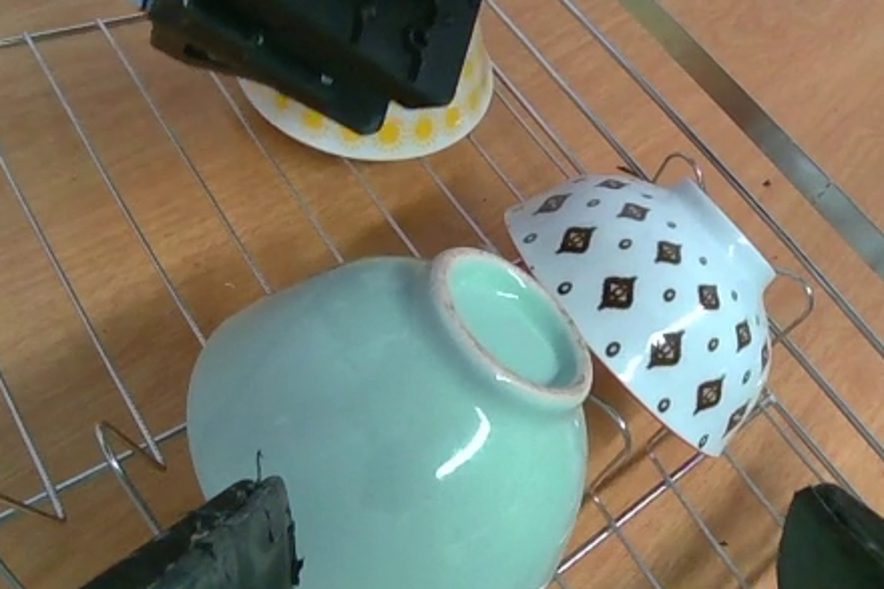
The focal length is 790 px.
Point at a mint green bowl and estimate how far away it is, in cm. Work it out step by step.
Location: (408, 393)
Endpoints: (191, 455), (585, 455)
Size in pixels = 585 - 191 = 394 px
Actual size ≈ 9.9 cm
Depth = focal length * actual size / size in pixels = 790 * 9.9 / 394 = 19.9 cm
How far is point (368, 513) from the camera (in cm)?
17.8
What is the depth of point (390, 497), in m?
0.179
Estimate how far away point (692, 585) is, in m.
0.307
